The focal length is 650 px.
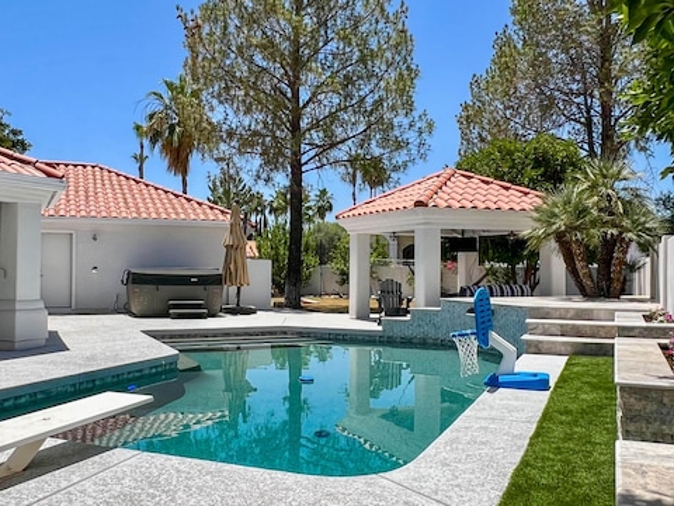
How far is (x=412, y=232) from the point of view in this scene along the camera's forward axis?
69.1 feet

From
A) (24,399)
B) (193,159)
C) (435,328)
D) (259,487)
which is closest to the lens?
(259,487)

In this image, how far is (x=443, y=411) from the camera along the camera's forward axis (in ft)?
32.9

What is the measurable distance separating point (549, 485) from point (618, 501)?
1.39 meters

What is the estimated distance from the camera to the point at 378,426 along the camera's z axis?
9147 millimetres

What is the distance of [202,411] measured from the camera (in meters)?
9.63

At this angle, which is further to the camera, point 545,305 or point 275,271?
point 275,271

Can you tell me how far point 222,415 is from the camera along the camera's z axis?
9.48m

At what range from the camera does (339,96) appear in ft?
80.4

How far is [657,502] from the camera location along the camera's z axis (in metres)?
3.94

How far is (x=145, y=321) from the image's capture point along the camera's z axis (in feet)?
61.1

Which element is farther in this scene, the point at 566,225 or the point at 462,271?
the point at 462,271

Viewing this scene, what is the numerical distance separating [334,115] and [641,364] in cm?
1866

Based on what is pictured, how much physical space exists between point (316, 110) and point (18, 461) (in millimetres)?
21066

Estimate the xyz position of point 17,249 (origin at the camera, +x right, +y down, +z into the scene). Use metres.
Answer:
(-6.10, -0.07, 11.98)

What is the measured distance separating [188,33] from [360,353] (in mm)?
15122

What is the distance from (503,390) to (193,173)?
34.6 m

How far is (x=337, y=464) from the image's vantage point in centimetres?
734

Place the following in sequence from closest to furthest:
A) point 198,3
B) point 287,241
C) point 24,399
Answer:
point 24,399 → point 198,3 → point 287,241

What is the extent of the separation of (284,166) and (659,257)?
13.7 m

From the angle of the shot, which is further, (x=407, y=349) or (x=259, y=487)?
(x=407, y=349)

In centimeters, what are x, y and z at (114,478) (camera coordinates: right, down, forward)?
(-182, 184, 518)

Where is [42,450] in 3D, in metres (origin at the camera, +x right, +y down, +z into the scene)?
(-2.82, 1.89, 6.03)
